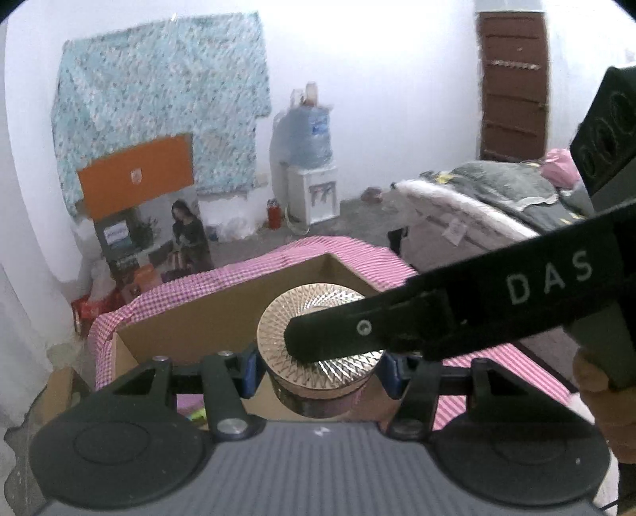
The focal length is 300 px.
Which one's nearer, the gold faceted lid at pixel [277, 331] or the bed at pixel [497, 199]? the gold faceted lid
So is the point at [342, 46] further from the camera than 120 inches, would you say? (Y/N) N
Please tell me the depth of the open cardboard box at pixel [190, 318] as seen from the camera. 13.2 inches
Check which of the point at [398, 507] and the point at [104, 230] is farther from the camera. the point at [104, 230]
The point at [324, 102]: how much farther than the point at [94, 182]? 38.4 inches
